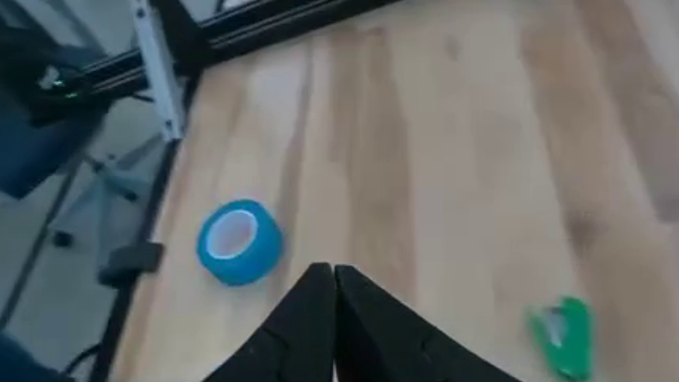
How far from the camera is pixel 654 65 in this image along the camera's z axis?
1.157 ft

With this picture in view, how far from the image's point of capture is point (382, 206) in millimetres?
366

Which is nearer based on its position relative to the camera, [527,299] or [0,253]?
[527,299]

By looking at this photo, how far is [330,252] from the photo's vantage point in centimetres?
35.8

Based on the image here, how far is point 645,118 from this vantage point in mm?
331

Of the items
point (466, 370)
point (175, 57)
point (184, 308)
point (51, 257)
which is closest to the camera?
point (466, 370)

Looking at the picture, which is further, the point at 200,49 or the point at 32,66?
the point at 32,66

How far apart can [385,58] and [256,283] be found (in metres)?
0.232

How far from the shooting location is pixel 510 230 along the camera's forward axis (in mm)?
319

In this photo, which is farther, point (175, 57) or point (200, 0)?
point (200, 0)

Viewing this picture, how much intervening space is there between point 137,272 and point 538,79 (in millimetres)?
348

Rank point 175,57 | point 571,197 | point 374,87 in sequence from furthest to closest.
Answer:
point 175,57
point 374,87
point 571,197

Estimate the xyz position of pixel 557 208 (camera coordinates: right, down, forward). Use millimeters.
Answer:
(127, 10, 317)

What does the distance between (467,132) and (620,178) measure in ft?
0.332

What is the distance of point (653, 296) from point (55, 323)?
173.6cm

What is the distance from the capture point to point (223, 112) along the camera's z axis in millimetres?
513

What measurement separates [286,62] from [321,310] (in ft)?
1.539

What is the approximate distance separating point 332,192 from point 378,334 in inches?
12.51

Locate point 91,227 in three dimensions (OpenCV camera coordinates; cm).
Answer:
(-91.4, 13.4, 179.5)

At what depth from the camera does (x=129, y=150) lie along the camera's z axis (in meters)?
1.829

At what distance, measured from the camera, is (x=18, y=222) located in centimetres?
195.2

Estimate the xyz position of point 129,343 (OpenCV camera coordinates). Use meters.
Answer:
(-0.162, 0.117, 0.376)

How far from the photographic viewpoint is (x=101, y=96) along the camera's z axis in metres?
0.632
